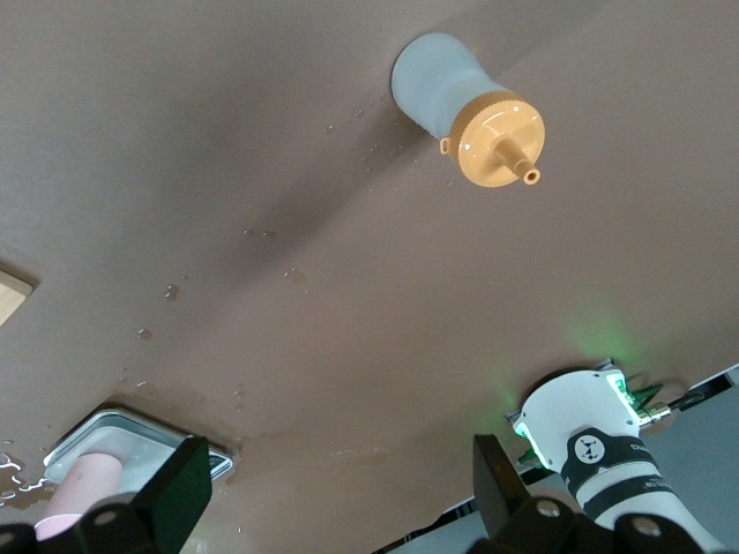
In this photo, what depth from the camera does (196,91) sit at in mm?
358

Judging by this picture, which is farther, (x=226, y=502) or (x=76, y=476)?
(x=226, y=502)

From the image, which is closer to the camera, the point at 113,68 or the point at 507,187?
the point at 113,68

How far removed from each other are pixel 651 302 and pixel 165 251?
617mm

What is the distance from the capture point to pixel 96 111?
35.4 centimetres

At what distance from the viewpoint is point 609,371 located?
660 mm

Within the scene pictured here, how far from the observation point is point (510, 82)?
15.54 inches

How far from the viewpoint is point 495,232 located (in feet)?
1.62

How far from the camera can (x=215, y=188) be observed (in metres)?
0.41

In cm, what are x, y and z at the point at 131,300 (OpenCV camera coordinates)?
(-25.6, 2.3, 47.1)

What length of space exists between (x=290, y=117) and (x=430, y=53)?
0.13 m

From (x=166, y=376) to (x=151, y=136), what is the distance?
1.000 feet

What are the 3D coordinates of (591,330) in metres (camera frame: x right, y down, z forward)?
(0.309, 0.073, 0.625)

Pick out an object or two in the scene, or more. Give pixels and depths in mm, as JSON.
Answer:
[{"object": "bottle", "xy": [445, 84], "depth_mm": 297}]

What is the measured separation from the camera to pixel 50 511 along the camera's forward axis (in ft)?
1.60

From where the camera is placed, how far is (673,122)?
0.45 meters

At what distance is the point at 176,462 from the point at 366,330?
425 mm
